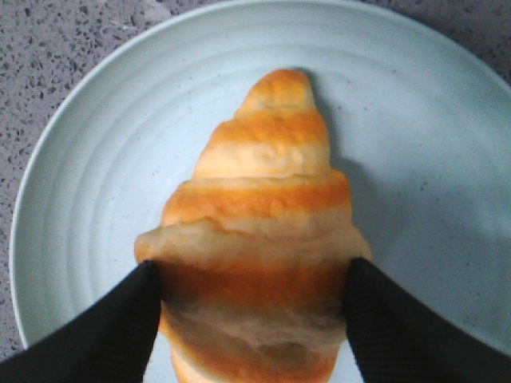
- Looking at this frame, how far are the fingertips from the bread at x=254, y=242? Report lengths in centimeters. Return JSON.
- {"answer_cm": 1.6}
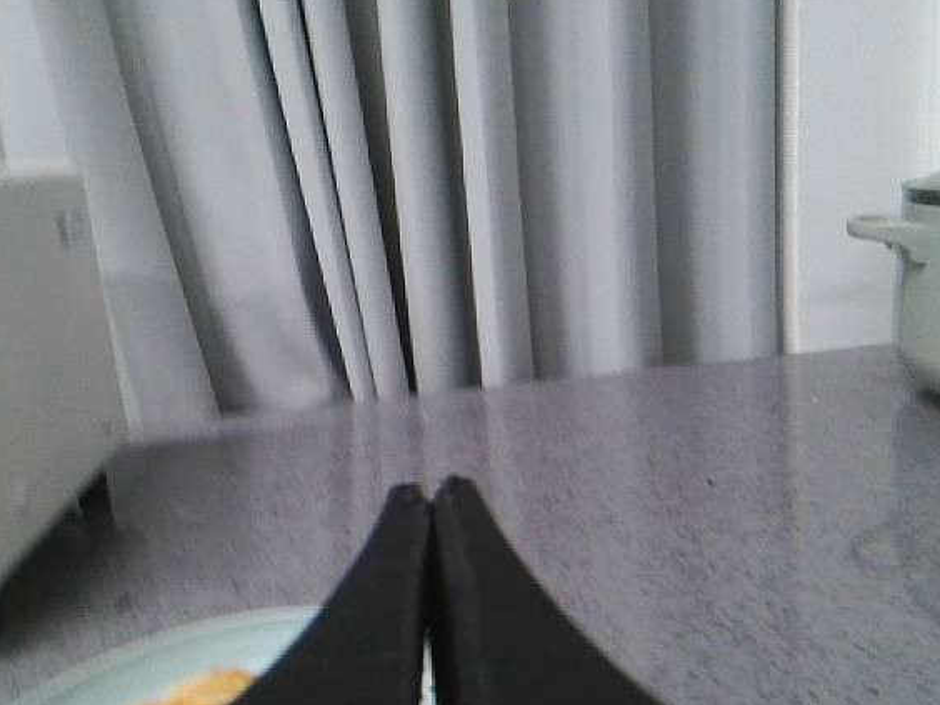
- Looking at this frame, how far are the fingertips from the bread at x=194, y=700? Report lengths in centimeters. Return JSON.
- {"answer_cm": 18.3}
